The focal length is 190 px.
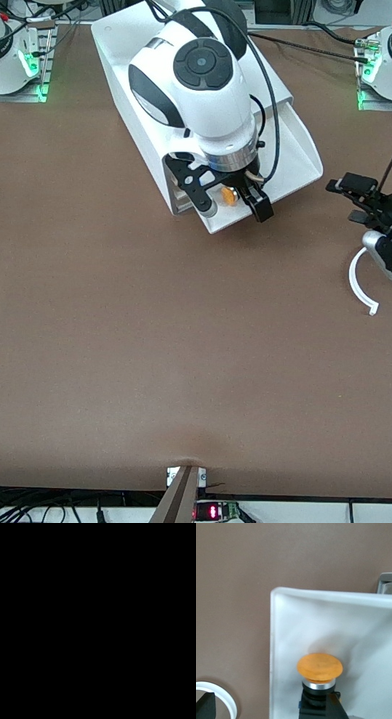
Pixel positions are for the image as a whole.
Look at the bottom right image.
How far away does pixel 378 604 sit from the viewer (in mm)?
133

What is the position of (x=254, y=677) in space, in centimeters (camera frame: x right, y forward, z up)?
(-9.6, 44.5, -13.7)

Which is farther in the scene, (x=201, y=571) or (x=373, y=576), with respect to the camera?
(x=201, y=571)

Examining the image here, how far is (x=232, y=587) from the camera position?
0.390 metres

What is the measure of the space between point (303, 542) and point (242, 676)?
0.325m

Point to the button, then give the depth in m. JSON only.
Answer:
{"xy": [319, 680], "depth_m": 0.169}

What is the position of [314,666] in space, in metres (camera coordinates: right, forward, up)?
(0.019, 0.172, -0.041)

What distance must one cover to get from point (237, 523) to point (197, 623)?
0.228 metres

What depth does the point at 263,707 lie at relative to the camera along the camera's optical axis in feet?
1.528

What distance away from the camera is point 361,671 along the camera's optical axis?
186 mm

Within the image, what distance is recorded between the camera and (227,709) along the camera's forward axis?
471 millimetres

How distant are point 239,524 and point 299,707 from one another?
1.100 feet

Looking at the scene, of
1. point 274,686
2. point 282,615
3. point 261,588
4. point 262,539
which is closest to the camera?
point 282,615

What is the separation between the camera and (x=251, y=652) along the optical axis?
0.427 meters

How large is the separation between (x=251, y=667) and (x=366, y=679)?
30.8 cm

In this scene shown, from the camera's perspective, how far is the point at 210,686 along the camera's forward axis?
17.70 inches

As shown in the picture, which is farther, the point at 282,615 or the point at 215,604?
the point at 215,604

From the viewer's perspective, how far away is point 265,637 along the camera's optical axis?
16.33 inches
